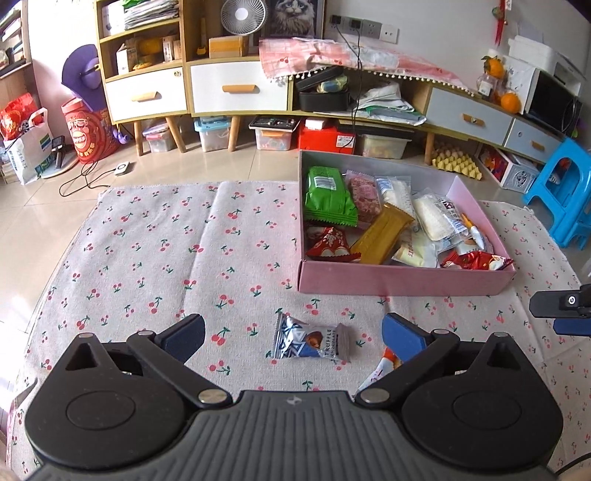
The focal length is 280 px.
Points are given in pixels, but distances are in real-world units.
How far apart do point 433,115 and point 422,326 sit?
1.00 metres

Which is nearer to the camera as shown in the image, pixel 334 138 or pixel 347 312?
pixel 347 312

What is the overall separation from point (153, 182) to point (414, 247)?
969 millimetres

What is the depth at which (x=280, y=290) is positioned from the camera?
0.831 ft

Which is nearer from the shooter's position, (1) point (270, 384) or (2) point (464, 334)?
(1) point (270, 384)

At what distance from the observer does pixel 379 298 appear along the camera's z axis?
0.833 ft

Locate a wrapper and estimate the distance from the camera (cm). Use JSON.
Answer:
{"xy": [311, 341], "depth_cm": 20.6}

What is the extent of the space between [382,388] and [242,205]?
11.85 inches

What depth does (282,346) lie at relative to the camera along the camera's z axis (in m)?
0.21

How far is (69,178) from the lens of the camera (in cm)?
96.2

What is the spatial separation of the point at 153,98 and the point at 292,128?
0.57 meters

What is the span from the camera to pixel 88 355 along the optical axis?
0.232 feet

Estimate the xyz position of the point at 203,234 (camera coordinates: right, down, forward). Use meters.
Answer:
(-0.102, -0.019, 0.300)

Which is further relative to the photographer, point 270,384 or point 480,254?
point 480,254

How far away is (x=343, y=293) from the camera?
251 mm

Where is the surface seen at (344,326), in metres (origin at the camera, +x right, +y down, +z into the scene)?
(0.044, 0.064, 0.227)

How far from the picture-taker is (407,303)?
0.25 metres

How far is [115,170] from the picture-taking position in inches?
38.12
